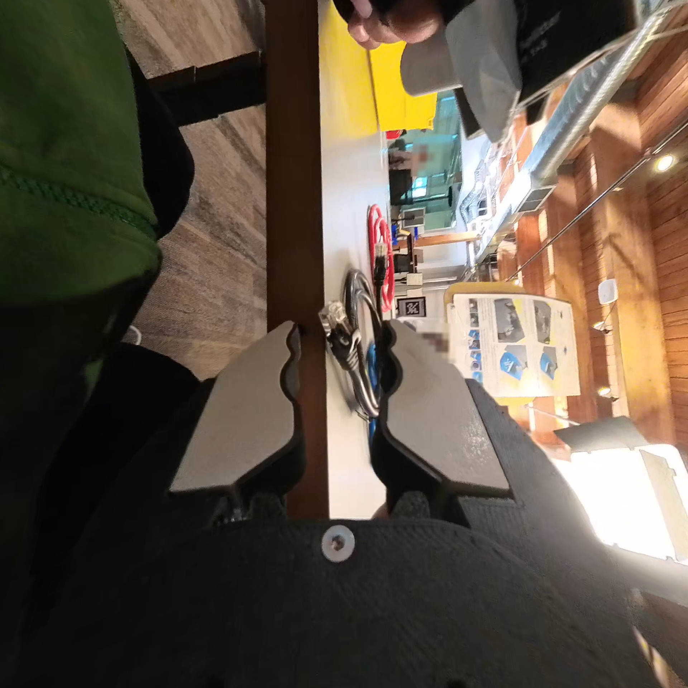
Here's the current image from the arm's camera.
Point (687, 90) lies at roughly 9 ft from the camera.
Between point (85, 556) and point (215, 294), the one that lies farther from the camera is point (215, 294).
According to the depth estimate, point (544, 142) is 11 ft from the camera.
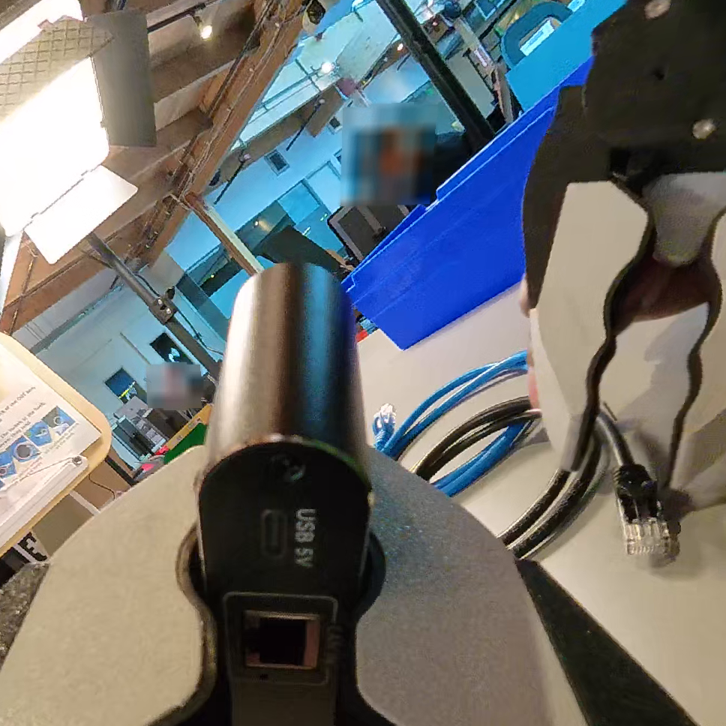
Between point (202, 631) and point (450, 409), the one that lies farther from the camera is point (450, 409).
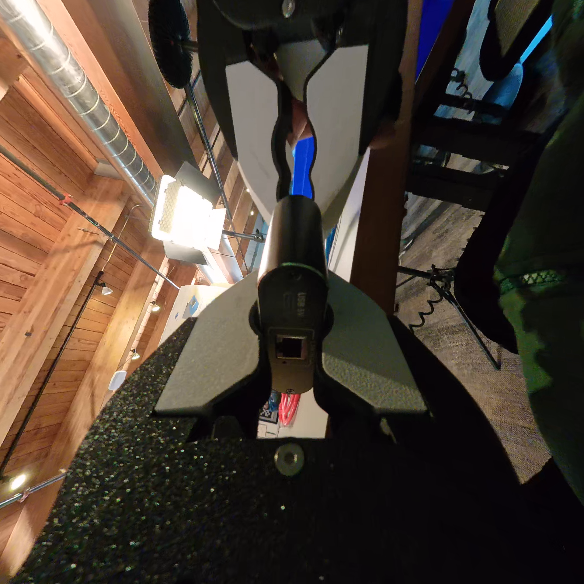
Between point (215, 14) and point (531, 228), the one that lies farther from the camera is point (531, 228).
